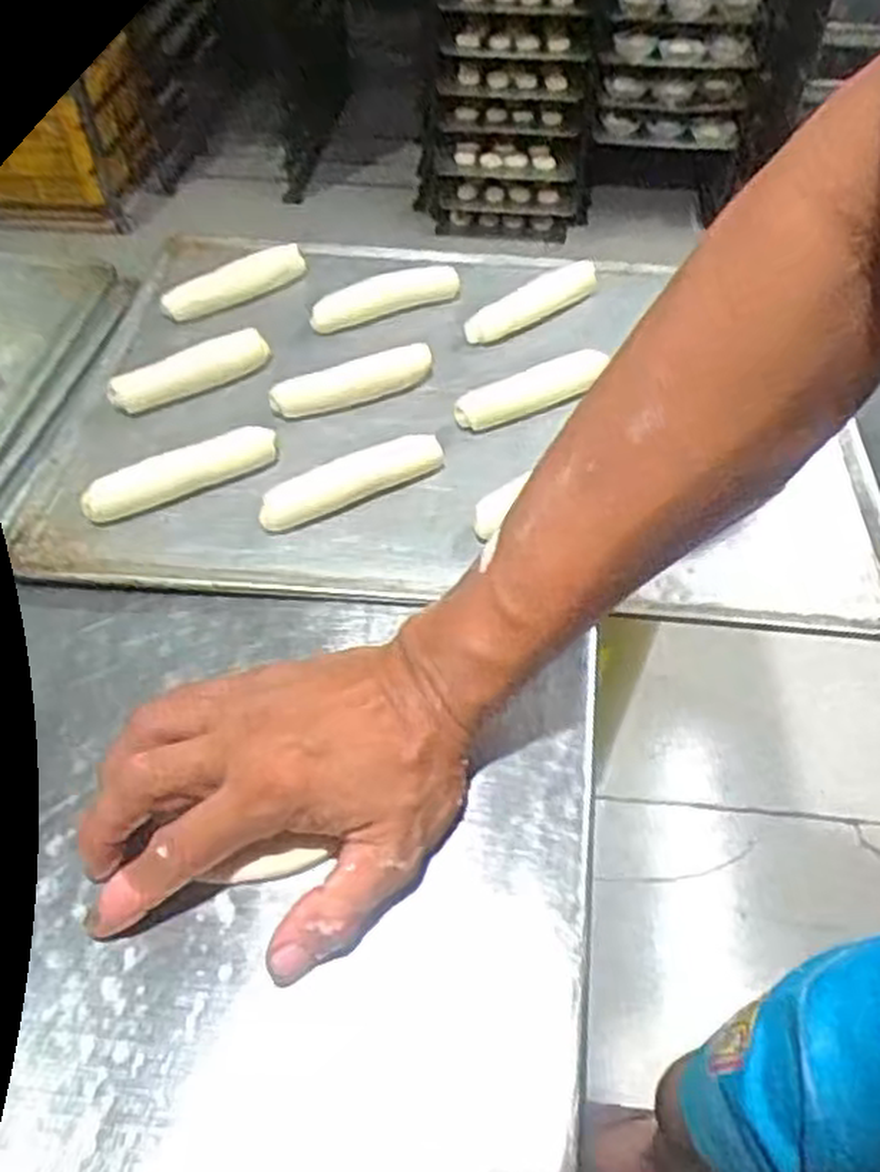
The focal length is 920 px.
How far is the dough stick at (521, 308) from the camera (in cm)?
60.5
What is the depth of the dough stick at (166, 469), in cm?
49.8
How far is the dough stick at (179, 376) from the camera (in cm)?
54.5
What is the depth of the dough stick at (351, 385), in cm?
53.8
